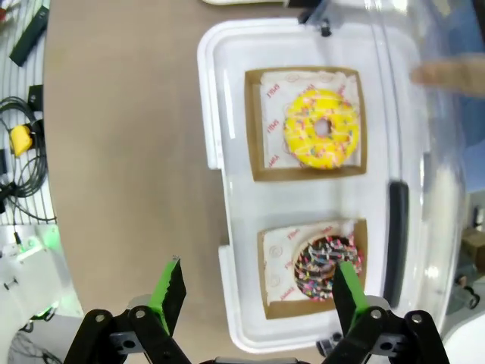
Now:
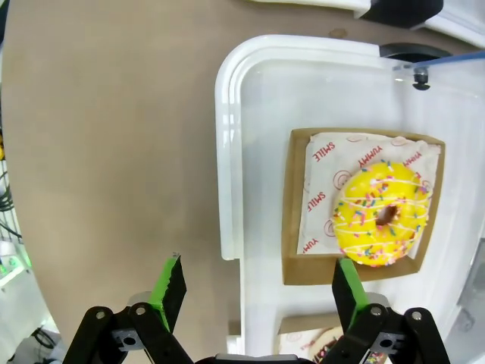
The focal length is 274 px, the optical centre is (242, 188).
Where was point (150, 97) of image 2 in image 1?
[156, 70]
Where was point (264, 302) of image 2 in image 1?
[246, 213]
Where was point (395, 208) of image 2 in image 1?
[329, 121]
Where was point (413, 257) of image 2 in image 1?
[359, 165]
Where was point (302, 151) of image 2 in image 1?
[256, 90]
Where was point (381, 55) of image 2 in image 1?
[299, 23]
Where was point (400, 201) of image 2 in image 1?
[329, 112]
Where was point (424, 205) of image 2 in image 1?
[351, 115]
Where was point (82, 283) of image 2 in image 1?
[99, 221]
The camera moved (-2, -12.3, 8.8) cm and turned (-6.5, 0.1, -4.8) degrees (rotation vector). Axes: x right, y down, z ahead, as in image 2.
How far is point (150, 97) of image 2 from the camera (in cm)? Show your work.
In image 1: (156, 70)
Lens distortion: too large to triangulate
Depth ≈ 21.5 cm
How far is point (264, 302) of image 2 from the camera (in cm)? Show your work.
In image 1: (246, 213)
Lens distortion: too large to triangulate
Depth ≈ 26.2 cm
